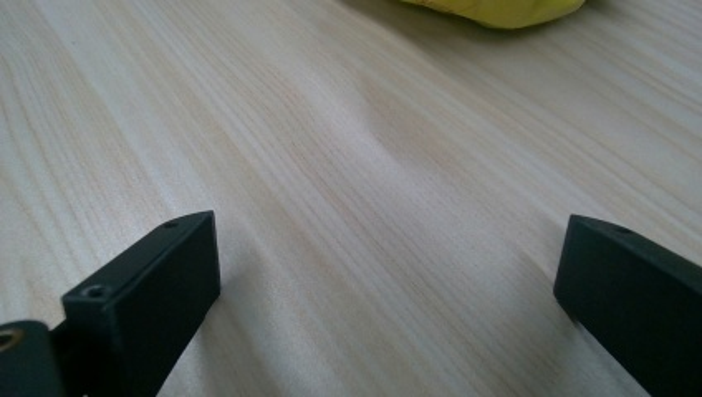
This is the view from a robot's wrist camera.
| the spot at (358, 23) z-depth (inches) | 5.9 |
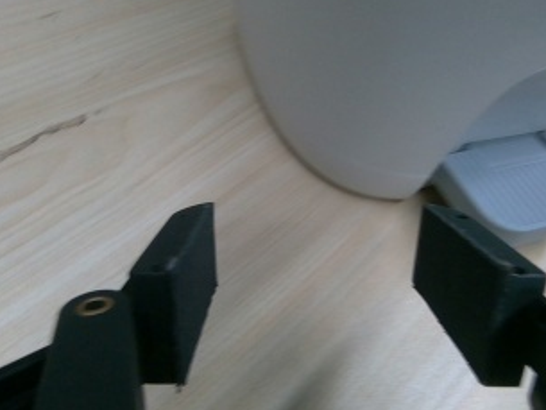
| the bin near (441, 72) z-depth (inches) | 4.4 |
